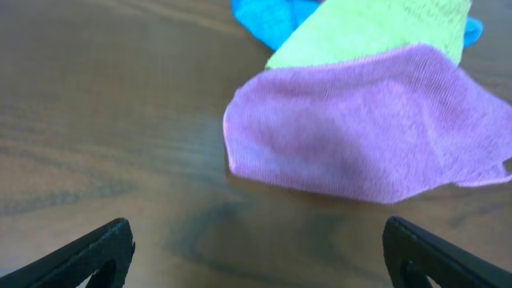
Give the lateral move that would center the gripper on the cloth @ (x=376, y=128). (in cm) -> 9.7cm to the right
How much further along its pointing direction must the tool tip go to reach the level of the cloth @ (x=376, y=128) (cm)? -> about 12.0cm
